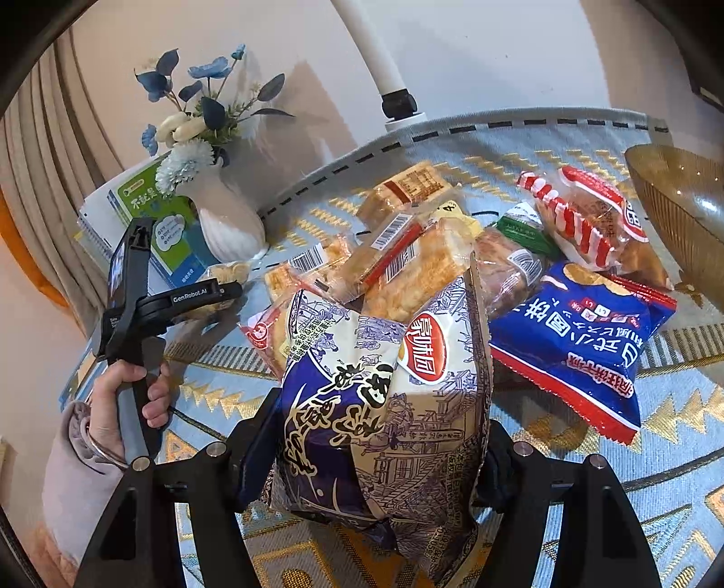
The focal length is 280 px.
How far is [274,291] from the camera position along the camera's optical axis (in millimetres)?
212

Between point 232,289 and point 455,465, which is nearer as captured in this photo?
point 455,465

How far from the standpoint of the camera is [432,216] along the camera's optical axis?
170mm

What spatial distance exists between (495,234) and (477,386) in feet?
0.428

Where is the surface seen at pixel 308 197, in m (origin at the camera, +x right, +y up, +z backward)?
(-0.077, 0.168, -0.359)

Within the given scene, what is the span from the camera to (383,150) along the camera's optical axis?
254mm

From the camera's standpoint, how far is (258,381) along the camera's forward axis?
0.674ft

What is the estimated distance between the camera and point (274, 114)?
0.303 metres

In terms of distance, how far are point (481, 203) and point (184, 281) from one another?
0.477 meters

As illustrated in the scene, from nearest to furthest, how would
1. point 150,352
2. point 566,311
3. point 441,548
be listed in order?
1. point 441,548
2. point 566,311
3. point 150,352

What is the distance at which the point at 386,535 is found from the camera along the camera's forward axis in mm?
73

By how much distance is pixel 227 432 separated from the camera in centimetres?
17.8

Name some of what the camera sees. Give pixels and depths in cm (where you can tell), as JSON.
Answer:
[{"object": "blue-and-red crisp packet", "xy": [584, 344], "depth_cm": 8.2}, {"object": "red-and-white striped wrapper", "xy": [584, 213], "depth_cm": 10.4}, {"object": "red oval logo", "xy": [426, 349], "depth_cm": 7.8}, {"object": "amber ribbed glass bowl", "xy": [679, 199]}]

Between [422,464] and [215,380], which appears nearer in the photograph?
[422,464]

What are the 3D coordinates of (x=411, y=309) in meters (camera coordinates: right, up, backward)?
(0.023, 0.004, -0.137)

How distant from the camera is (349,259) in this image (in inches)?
7.61

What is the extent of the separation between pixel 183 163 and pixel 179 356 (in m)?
0.247

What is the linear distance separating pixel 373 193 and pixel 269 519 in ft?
0.768
